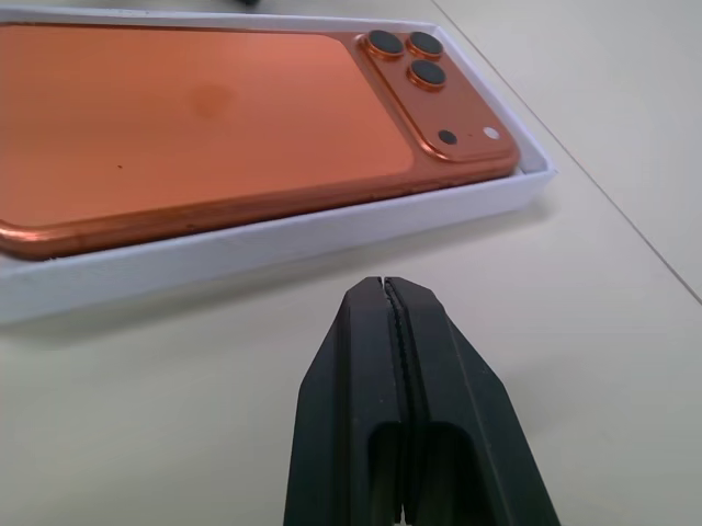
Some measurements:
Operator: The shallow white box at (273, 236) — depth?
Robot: 12.3 centimeters
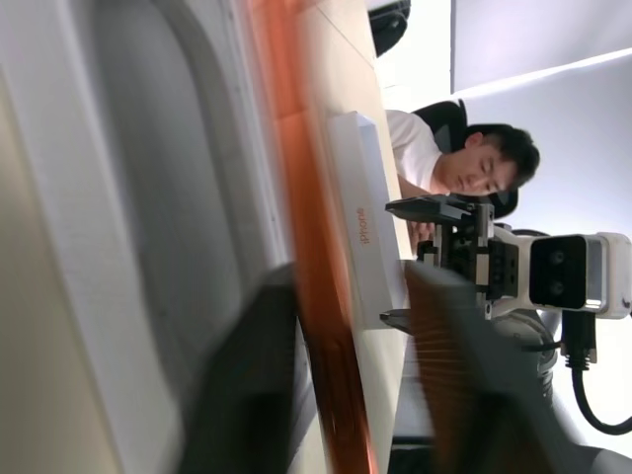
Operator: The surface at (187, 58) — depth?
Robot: 15.7 centimeters
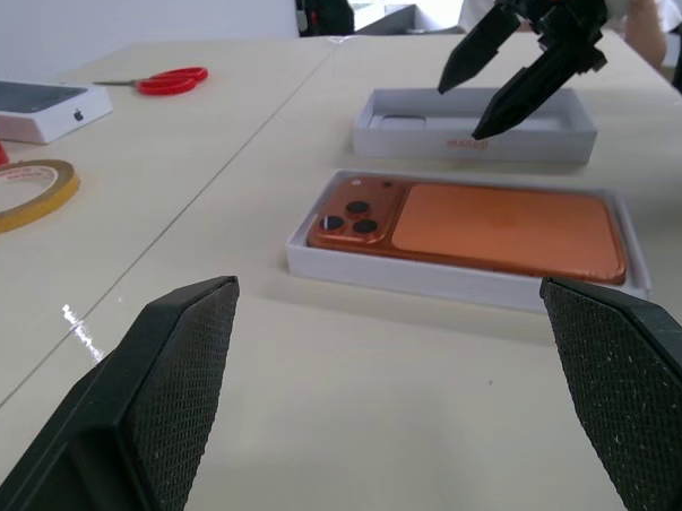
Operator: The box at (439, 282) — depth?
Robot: 22.4 centimeters
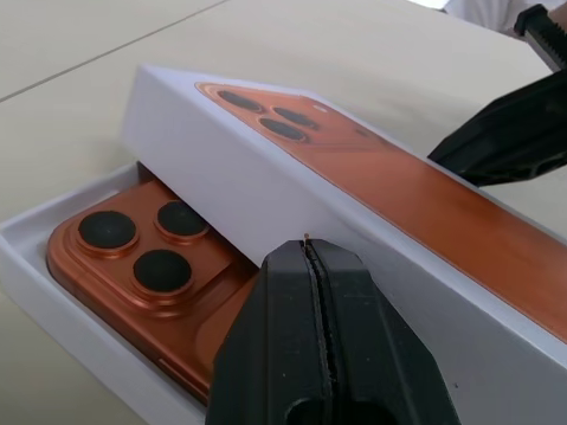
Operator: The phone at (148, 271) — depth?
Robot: 11.0 centimeters
